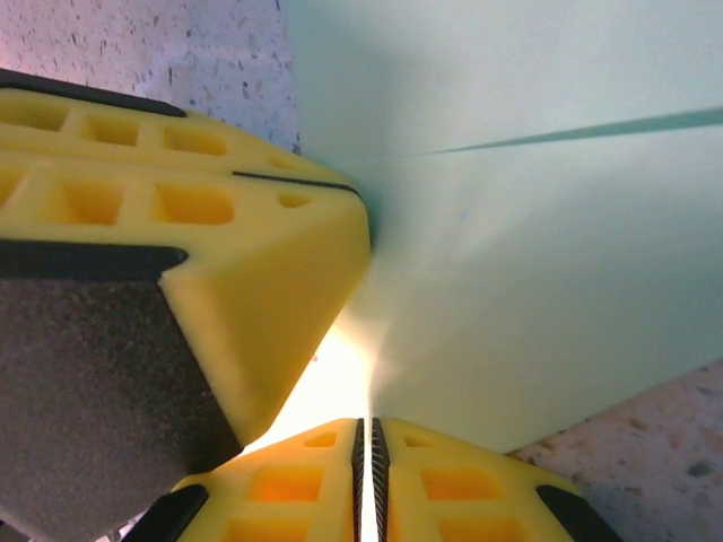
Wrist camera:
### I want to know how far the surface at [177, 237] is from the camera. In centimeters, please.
5

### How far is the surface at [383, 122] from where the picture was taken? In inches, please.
3

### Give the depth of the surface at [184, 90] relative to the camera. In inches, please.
5

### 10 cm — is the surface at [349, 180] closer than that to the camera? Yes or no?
Yes.

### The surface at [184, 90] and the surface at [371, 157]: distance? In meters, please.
0.07

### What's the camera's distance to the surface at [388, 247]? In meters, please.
0.08

